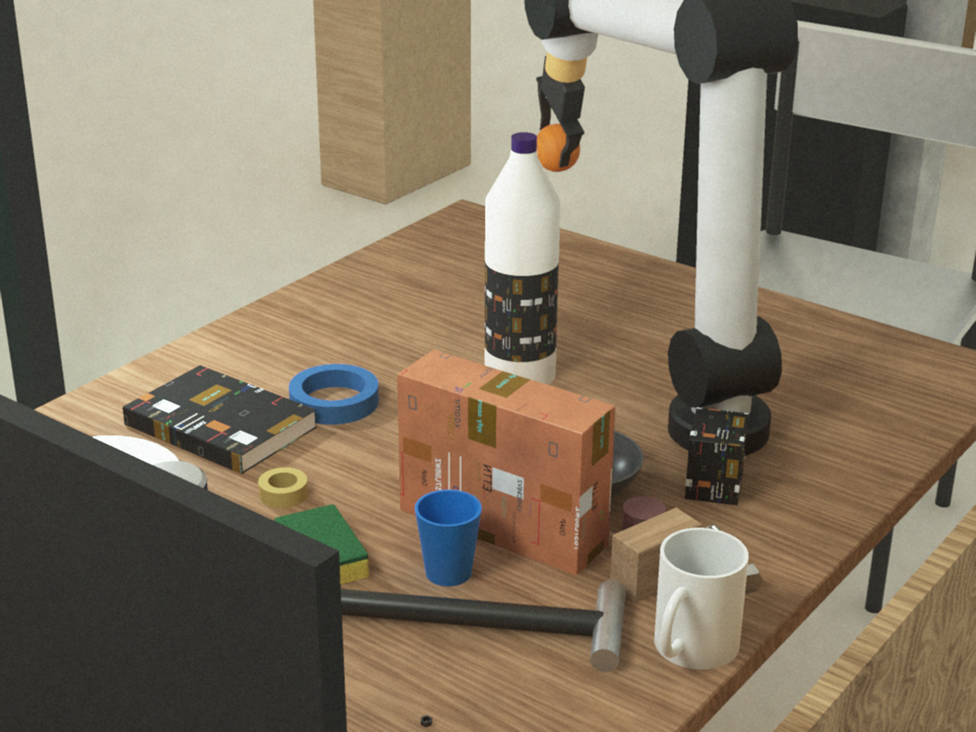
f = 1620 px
<question>Range to the hammer at (506,616)? Round it.</question>
<answer>~154 cm</answer>
<question>Compared with the bottle at (522,266), is the mug at (699,602) closer to the camera? Write 1 for yes and 0 for no.</question>
<answer>1</answer>
<question>Looking at this photo, would you say the book at (220,418) is nearer to the camera than the spot at (549,456)? Write 1 for yes and 0 for no.</question>
<answer>0</answer>
<question>Of the spot at (446,566) and the spot at (171,333), is the latter farther from the camera? Write 1 for yes and 0 for no.</question>
<answer>1</answer>
<question>What is the distance between the camera and the spot at (822,195)? Round it.</question>
<answer>~353 cm</answer>
<question>Compare the depth of the spot at (947,125) and the spot at (356,71). Which is farther?</question>
<answer>the spot at (356,71)</answer>
<question>Say the depth of the spot at (172,327). Round it.</question>
<answer>~363 cm</answer>
